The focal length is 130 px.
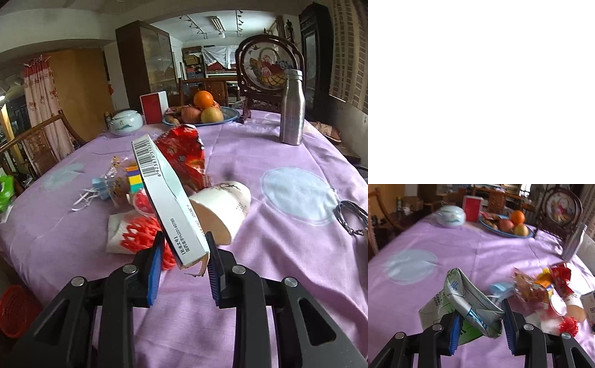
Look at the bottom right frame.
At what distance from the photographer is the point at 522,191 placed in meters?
3.41

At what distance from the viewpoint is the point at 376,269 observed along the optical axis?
0.866ft

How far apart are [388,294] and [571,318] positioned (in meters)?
0.41

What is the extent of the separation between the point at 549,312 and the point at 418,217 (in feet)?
7.89

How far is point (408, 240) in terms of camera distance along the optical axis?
0.40m

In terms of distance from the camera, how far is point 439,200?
2.00 m

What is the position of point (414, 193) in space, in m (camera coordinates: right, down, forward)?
(-1.322, -1.588, 1.848)

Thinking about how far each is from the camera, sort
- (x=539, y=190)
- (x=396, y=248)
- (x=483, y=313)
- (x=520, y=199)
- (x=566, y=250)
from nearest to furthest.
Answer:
(x=483, y=313), (x=396, y=248), (x=566, y=250), (x=520, y=199), (x=539, y=190)

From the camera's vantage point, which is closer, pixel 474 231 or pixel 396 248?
pixel 396 248

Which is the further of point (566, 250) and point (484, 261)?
point (566, 250)

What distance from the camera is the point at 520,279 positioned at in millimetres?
269

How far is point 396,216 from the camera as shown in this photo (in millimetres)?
1596

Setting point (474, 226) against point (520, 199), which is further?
point (520, 199)

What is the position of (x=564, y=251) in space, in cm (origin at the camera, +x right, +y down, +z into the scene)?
(41.8, -11.9, 53.4)

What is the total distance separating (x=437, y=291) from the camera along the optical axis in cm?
26.8

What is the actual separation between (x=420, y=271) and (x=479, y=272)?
15.6 centimetres

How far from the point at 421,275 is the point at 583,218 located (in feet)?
4.37

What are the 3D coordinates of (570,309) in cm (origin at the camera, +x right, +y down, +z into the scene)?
(21.6, 8.5, 24.9)

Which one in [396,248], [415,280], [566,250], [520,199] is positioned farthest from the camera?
[520,199]

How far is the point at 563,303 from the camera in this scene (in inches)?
10.10

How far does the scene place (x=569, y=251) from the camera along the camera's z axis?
1.676ft

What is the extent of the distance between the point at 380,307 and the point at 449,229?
0.43 m

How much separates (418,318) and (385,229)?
1671mm
